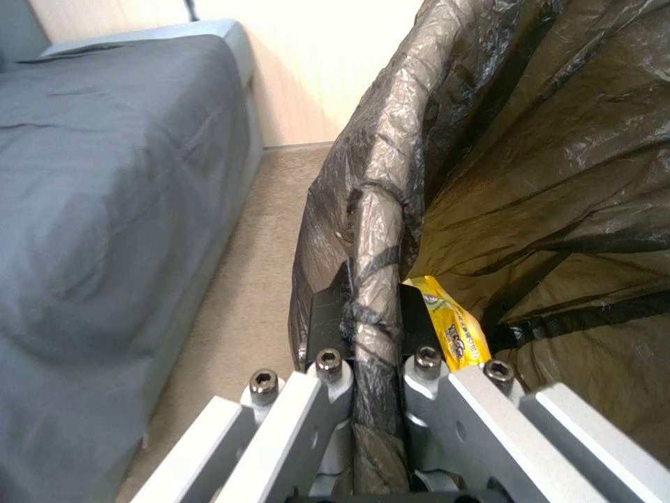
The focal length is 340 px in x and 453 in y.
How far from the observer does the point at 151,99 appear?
57.8cm

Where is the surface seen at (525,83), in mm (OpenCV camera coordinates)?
(96, -64, 169)

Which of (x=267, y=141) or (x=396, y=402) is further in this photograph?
(x=267, y=141)

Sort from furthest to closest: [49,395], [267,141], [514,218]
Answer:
[267,141]
[49,395]
[514,218]

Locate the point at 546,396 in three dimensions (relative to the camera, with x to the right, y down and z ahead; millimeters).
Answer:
(50, 25, 79)

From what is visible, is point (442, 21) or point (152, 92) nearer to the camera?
point (442, 21)

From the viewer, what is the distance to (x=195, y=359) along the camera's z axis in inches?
25.43

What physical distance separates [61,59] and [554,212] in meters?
1.036

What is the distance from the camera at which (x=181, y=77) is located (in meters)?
0.630

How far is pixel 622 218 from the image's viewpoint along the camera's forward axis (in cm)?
20.1

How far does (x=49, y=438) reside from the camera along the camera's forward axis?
350mm

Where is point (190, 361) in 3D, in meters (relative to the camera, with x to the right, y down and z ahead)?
(-0.273, 0.153, 0.645)

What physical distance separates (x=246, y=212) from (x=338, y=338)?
2.682 feet

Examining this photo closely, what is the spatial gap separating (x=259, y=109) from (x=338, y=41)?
0.891 feet

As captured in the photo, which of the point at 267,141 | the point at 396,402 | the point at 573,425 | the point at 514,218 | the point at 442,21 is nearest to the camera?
the point at 573,425

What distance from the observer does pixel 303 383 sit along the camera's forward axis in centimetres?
8.8

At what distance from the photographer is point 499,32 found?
13.8cm

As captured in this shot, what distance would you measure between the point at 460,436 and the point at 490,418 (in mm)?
12

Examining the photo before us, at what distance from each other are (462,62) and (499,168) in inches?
3.49

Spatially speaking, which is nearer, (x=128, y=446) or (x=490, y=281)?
(x=490, y=281)

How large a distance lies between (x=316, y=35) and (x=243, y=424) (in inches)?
34.70

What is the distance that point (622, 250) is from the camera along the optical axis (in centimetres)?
21.0

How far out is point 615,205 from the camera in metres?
0.199
